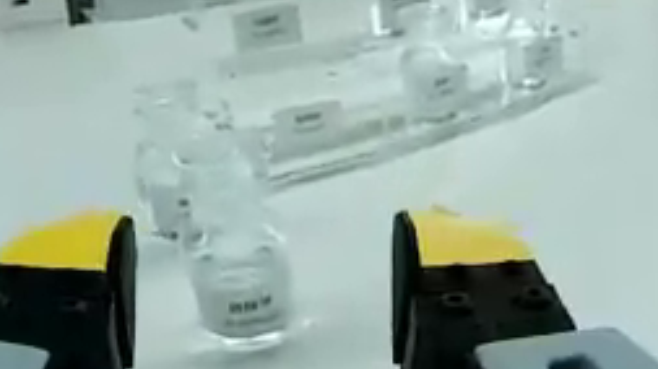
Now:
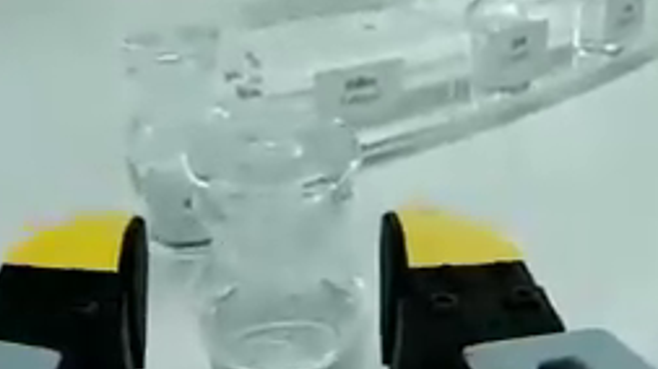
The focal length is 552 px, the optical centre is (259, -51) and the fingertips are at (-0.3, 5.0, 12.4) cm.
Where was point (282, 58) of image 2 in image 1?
[247, 101]
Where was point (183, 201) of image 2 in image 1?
[178, 202]
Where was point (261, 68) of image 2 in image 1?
[231, 109]
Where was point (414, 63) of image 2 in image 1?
[356, 102]
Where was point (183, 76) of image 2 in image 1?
[172, 116]
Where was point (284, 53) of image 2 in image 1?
[249, 97]
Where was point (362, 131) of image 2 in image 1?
[315, 154]
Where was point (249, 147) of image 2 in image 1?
[225, 167]
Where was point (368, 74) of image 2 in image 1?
[314, 111]
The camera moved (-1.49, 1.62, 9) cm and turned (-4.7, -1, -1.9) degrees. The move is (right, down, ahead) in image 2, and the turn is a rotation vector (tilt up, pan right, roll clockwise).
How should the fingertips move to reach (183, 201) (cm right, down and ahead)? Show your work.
Same point in image 1: (178, 202)
Lens distortion: too large to triangulate
Estimated depth ≈ 18.9 cm
Right of the camera ≈ -2.8 cm
Down from the camera ≈ 9.4 cm
Offset = (right, down, depth) - fingertips = (-2.8, 9.4, 18.9) - (-0.3, 5.0, 12.4) = (-2.5, 4.4, 6.5) cm
Is that point where the fingertips would close? no
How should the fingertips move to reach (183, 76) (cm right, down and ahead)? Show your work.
Same point in image 1: (172, 116)
Lens distortion: too large to triangulate
Estimated depth ≈ 19.6 cm
Right of the camera = (x - centre x) · depth / focal length = (183 - 259) · 19.6 / 552 = -2.7 cm
Down from the camera = (y - centre y) · depth / focal length = (76 - (-51)) · 19.6 / 552 = 4.5 cm
Offset = (right, down, depth) - fingertips = (-2.7, 4.5, 19.6) - (-0.3, 5.0, 12.4) = (-2.4, -0.5, 7.2) cm
Is that point where the fingertips would close? no
